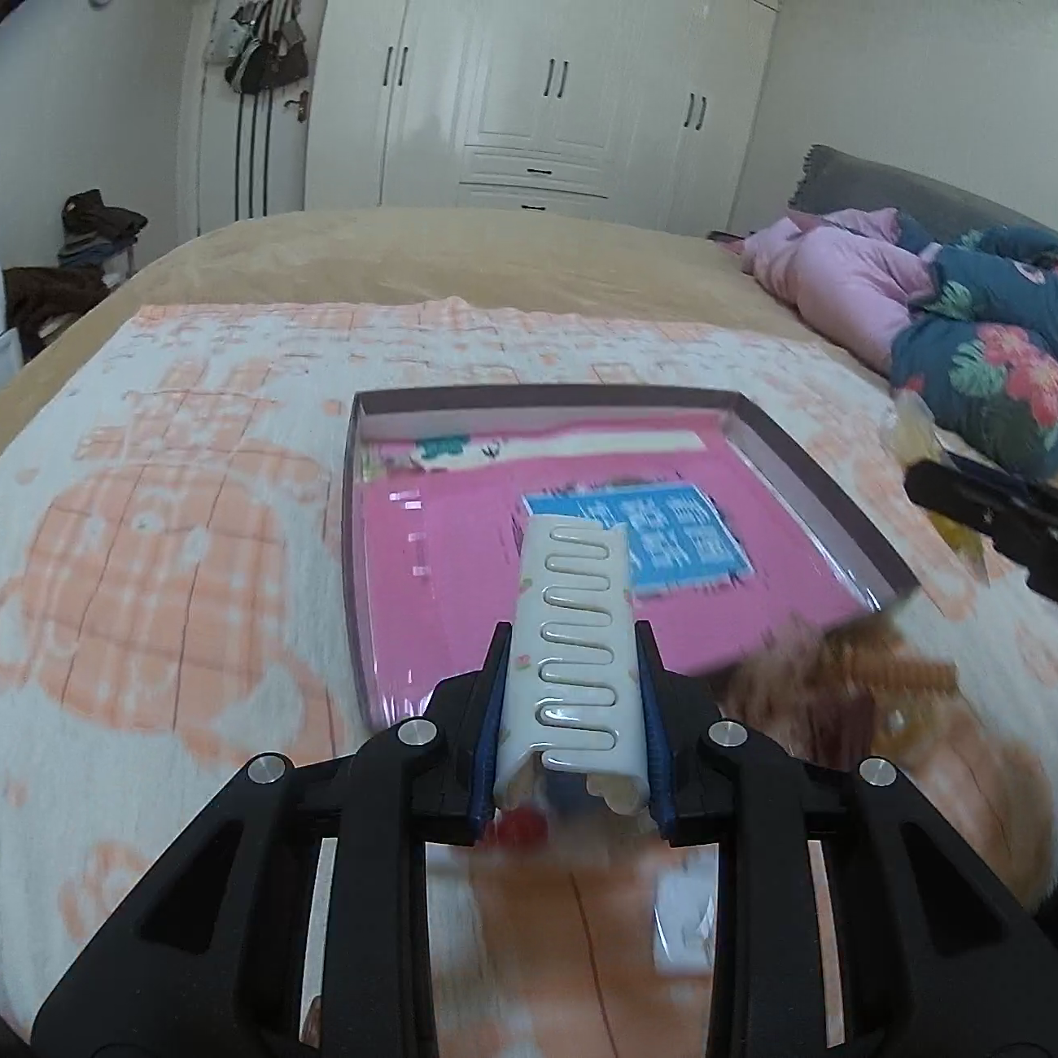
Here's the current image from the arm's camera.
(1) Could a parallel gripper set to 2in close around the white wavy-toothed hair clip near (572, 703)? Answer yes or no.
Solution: Yes.
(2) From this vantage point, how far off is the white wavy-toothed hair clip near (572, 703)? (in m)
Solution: 0.087m.
